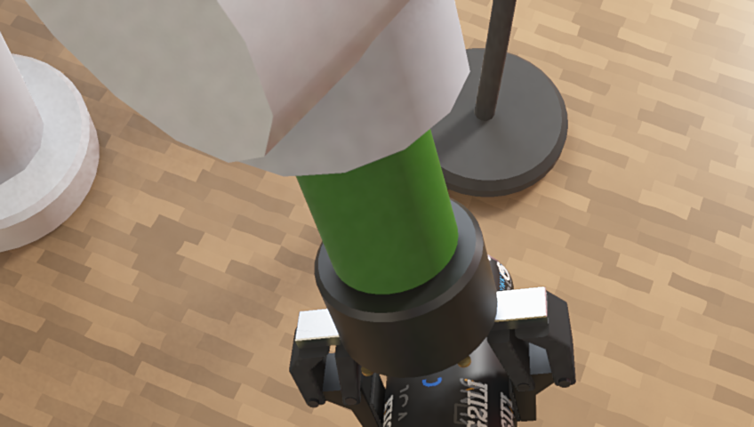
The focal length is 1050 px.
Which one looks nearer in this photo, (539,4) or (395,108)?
(395,108)

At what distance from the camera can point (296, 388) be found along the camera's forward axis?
2.005ft

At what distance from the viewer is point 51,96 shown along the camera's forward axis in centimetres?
66.0

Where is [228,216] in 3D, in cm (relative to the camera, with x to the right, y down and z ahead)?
(-9.4, 0.2, 66.2)

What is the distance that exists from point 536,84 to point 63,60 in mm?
321

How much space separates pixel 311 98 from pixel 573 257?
439 millimetres

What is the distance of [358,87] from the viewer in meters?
0.26

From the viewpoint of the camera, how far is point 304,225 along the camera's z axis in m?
0.66

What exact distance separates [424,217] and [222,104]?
10.2 cm

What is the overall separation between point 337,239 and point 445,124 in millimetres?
361

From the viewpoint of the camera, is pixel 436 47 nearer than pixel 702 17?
Yes

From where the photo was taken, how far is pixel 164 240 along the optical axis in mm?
654

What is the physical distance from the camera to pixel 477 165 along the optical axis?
66.2 centimetres

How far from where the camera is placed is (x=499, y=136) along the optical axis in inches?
26.45

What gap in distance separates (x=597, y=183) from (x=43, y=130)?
35.2 cm

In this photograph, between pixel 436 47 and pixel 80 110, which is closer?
pixel 436 47

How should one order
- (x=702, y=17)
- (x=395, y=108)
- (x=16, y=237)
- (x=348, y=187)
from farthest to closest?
1. (x=702, y=17)
2. (x=16, y=237)
3. (x=348, y=187)
4. (x=395, y=108)

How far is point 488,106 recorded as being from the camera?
0.66 meters

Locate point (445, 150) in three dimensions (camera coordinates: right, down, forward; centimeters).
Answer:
(4.3, -4.0, 66.6)

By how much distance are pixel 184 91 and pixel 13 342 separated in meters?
0.43

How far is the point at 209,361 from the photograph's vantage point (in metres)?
0.62

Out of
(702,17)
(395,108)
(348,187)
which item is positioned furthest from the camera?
(702,17)

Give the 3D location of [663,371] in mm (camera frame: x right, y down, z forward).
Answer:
(170, 93, 620)
